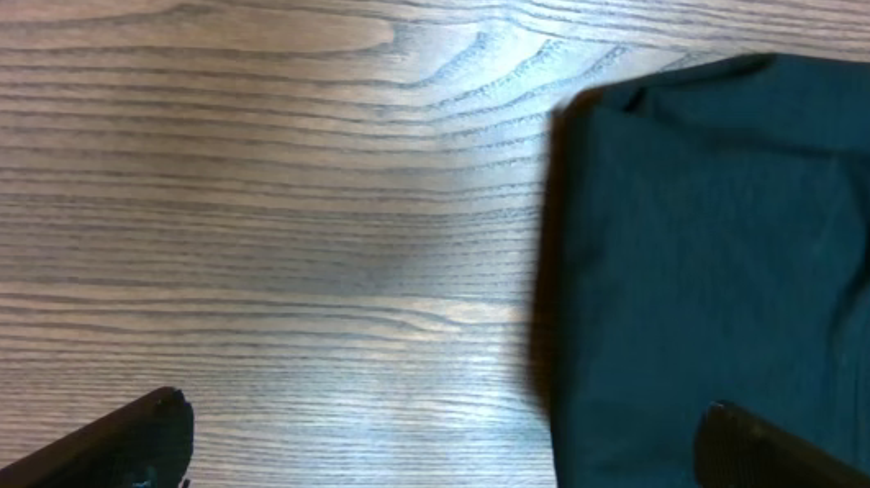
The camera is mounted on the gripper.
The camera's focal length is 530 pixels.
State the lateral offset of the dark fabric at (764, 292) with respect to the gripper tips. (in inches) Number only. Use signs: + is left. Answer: -5.6
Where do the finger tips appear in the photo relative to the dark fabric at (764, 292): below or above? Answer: below
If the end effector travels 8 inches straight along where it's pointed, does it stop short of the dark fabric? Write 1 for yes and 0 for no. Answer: 0
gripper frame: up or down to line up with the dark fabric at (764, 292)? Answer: down
